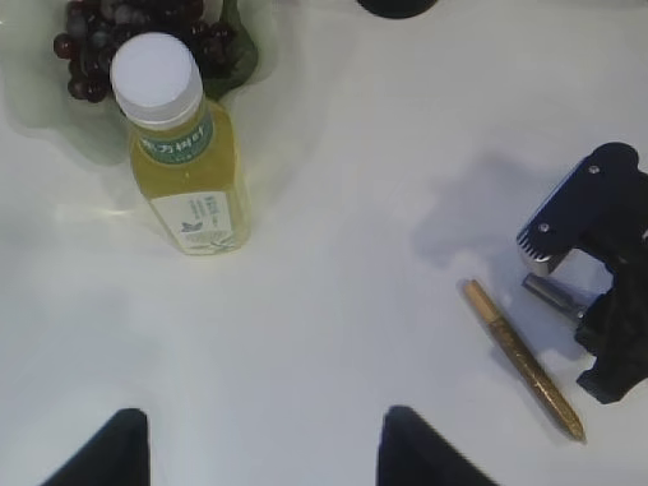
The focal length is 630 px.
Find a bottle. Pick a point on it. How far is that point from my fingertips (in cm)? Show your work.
Where the fingertips would meet: pixel (263, 450), depth ≈ 12.0 cm
Bottle: pixel (184, 156), depth ≈ 32.8 cm
Forward = object depth - fingertip depth = 32.8 - 12.0 = 20.8 cm
Right of the fingertips ≈ -3.8 cm
Down from the fingertips ≈ -9.9 cm
Straight-line distance = sqrt(forward^2 + right^2 + down^2) = sqrt(20.8^2 + (-3.8)^2 + (-9.9)^2) = 23.3 cm
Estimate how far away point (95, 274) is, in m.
0.480
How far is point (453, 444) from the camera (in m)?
0.434
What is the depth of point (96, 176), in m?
0.499
